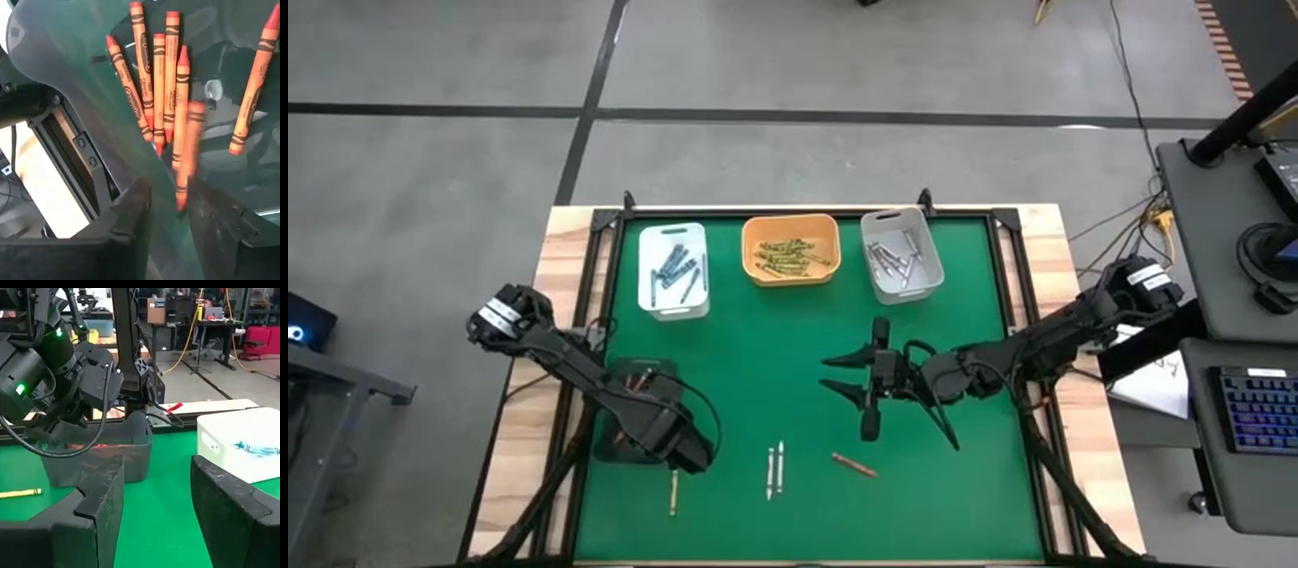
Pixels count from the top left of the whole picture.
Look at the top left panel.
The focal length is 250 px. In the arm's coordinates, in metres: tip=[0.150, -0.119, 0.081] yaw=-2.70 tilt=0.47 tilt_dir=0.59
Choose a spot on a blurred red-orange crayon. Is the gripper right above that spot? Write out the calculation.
Blurred red-orange crayon: at (192, 144)
Spot straight below the gripper: (216, 124)
Offset right in the picture ≈ -0.017 m
Offset up in the picture ≈ -0.017 m
Picture right, in the arm's axes = (cos(yaw), sin(yaw)) = (cos(-2.70), sin(-2.70)) = (-0.904, -0.427)
Picture up, in the arm's axes = (-sin(yaw), cos(yaw)) = (0.427, -0.904)
Move = offset right * picture right + offset up * picture up = -0.017 * (-0.904, -0.427) + (-0.017) * (0.427, -0.904) = (0.008, 0.023) m
Target = tip + move = (0.150, -0.119) + (0.008, 0.023) = (0.158, -0.096) m
Length of the move = sqrt(0.008^2 + 0.023^2) = 0.024 m
Lined up (within 0.02 m)? 0.024 >= 0.02, so no
